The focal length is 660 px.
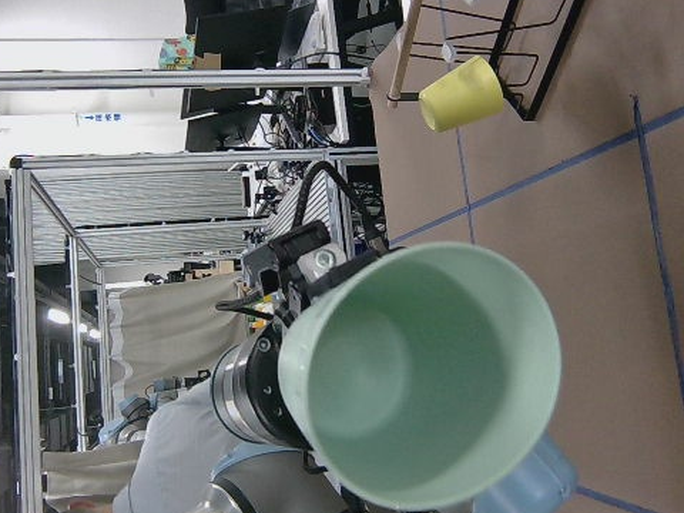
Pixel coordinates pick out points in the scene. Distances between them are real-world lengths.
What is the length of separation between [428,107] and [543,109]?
0.162m

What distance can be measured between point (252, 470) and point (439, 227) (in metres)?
0.720

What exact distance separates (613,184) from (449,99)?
0.683ft

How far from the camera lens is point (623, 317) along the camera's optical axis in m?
0.748

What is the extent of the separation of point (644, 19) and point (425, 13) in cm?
57.3

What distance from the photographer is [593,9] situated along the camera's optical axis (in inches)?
29.46

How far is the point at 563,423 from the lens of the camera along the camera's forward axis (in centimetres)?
87.5

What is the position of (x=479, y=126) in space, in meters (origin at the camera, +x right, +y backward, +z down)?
(0.211, -1.026, -0.201)

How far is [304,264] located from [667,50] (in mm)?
497

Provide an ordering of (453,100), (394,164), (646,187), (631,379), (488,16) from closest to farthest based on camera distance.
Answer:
(646,187) → (631,379) → (453,100) → (488,16) → (394,164)

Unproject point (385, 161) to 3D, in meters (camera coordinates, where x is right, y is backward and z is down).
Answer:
(0.094, -1.443, -0.207)

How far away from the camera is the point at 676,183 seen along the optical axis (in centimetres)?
65.6

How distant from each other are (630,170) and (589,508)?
41.6 centimetres

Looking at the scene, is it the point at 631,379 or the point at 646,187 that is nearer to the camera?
the point at 646,187

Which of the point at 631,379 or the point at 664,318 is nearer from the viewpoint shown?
the point at 664,318

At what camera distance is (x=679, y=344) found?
674 millimetres

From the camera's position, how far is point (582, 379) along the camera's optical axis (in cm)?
82.9

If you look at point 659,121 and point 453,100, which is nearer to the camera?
point 659,121

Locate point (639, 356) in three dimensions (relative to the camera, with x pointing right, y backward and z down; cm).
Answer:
(31.6, -72.9, 10.7)

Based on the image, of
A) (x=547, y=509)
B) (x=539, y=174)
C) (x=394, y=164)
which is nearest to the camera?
(x=547, y=509)

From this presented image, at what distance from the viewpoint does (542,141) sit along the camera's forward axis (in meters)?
0.865

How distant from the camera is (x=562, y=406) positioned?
2.871 feet

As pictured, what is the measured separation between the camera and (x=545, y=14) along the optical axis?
32.90 inches
